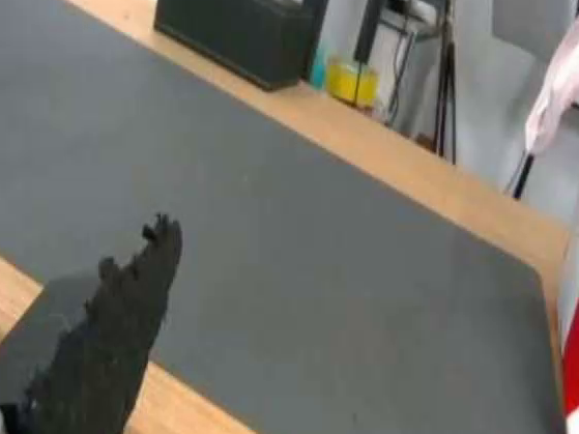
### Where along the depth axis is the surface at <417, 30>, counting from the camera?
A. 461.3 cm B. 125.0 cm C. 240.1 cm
C

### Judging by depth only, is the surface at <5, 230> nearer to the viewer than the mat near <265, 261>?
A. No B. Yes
B

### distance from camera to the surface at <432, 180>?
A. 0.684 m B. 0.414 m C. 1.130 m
A

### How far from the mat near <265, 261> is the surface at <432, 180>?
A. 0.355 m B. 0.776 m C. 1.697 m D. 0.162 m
A

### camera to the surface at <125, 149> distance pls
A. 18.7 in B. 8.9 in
A

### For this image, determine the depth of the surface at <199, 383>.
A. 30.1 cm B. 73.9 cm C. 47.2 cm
A

